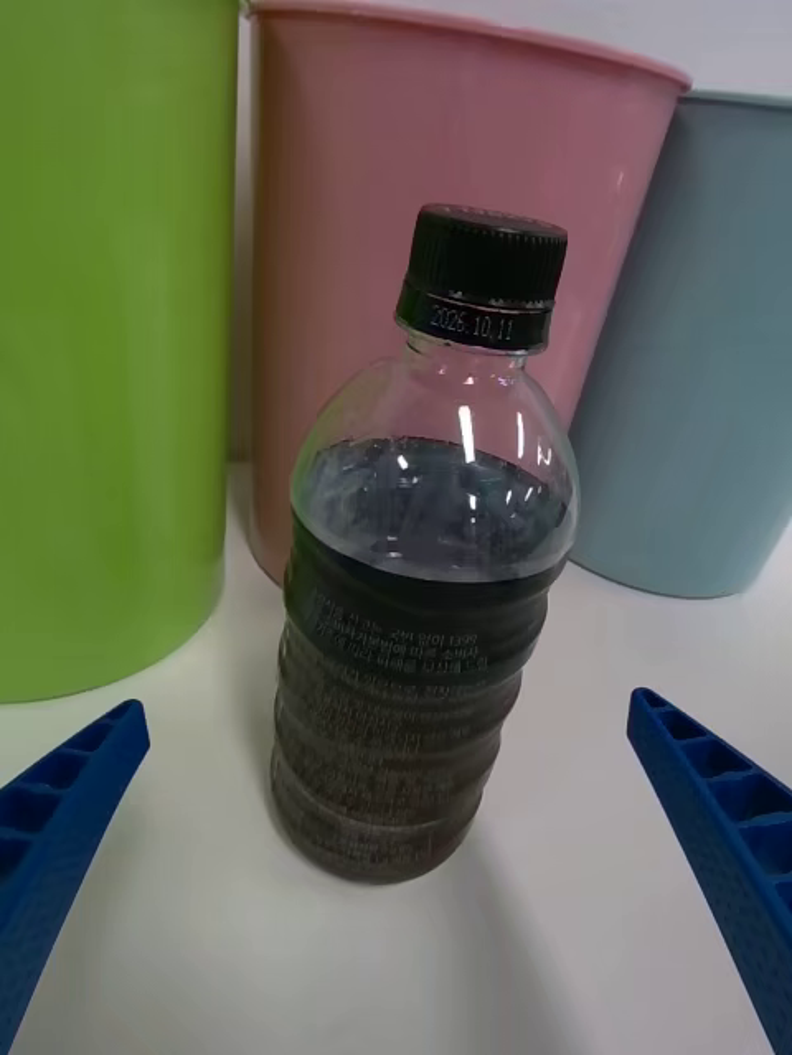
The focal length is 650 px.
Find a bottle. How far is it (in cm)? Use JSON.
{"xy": [433, 521], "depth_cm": 13.0}
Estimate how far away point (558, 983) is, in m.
0.177
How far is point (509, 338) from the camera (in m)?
0.124
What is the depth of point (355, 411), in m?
0.145
